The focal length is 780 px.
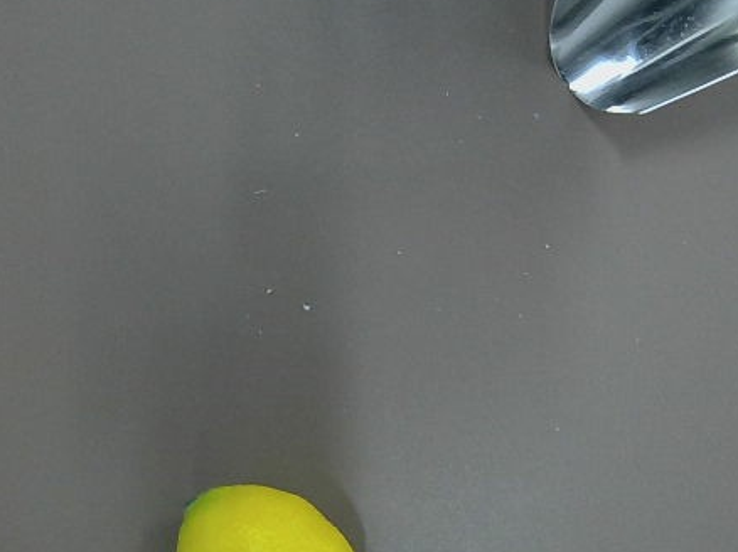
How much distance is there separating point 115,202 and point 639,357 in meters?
0.262

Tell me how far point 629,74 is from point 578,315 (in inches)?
4.53

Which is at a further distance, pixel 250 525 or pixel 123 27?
pixel 123 27

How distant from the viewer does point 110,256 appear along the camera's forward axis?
0.380m

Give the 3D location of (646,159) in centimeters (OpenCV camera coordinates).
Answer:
(13.3, -5.6, 36.7)

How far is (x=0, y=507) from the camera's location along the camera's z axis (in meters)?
0.384

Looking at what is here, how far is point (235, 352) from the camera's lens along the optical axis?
37.8 centimetres

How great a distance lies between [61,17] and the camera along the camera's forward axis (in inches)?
14.98

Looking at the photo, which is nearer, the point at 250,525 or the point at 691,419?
the point at 250,525

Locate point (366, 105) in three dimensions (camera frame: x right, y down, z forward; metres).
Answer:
(-0.001, -0.082, 0.373)

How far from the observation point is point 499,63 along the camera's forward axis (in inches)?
14.58

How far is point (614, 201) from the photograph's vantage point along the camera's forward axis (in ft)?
1.207

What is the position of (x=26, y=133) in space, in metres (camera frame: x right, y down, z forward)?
(-0.166, -0.069, 0.382)

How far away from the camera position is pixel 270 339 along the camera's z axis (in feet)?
1.236

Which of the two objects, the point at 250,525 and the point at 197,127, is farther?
the point at 197,127

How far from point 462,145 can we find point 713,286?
138 mm

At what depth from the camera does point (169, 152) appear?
0.378m

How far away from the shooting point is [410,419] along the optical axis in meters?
0.374

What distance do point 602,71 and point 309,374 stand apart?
19.9 cm

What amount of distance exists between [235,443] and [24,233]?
14.4cm

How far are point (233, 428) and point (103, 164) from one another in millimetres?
142
